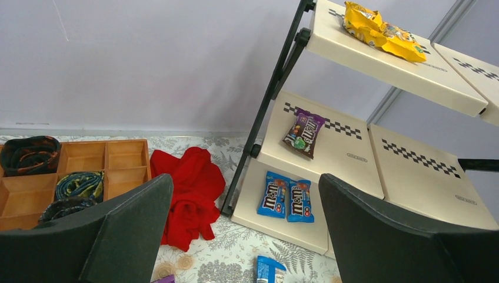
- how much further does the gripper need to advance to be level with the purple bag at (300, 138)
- I'd say 22.5 centimetres.
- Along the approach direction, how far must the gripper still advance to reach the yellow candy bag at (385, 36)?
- 23.1 centimetres.
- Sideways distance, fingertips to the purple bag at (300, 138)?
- Roughly 9.3 centimetres to the right.
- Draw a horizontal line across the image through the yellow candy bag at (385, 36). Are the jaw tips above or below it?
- In the image, the jaw tips are below the yellow candy bag at (385, 36).
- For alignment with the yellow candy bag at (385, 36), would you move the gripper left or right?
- Going by the photo, right.
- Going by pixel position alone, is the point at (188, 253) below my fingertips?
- Yes.
